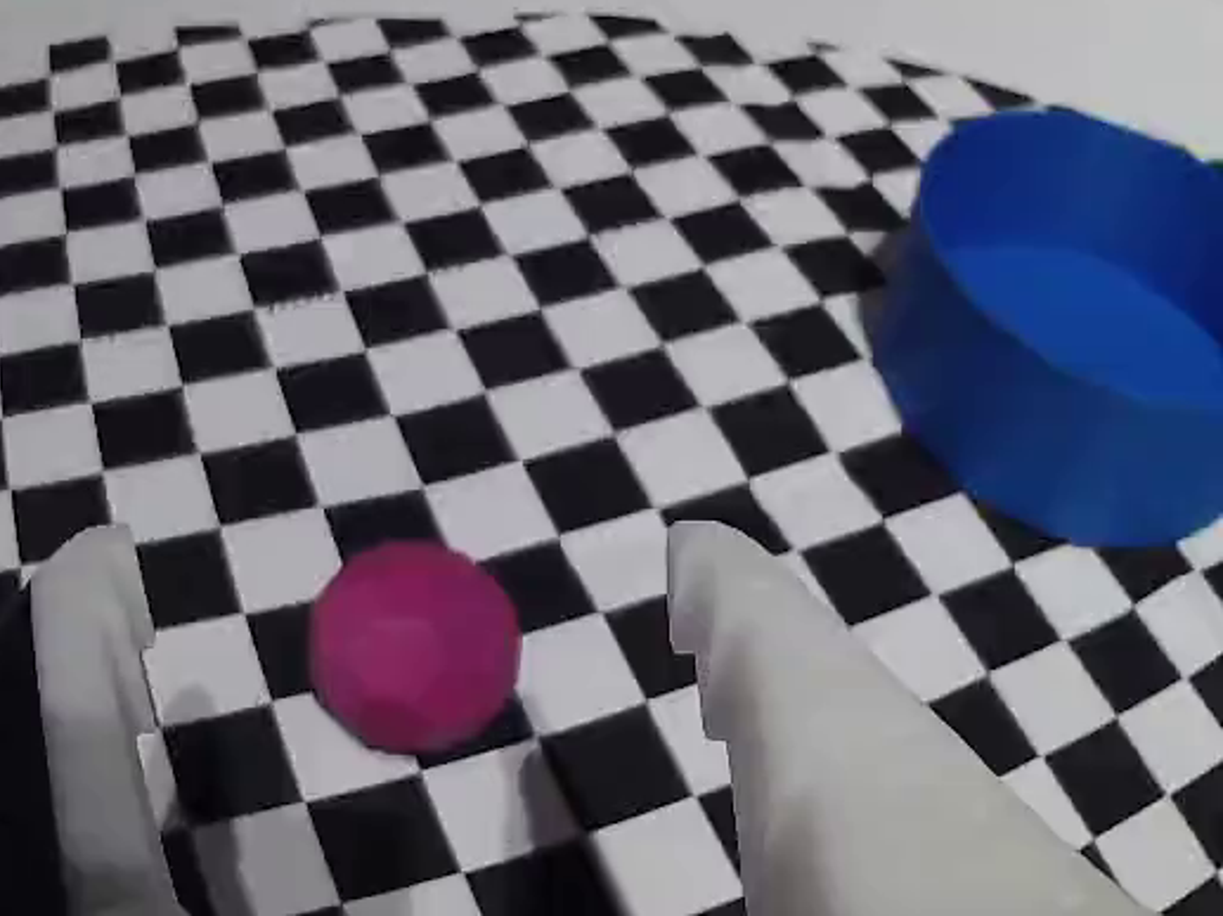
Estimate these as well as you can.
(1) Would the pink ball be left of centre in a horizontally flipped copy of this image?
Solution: No.
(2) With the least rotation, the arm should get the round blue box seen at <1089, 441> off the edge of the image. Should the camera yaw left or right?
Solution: Left.
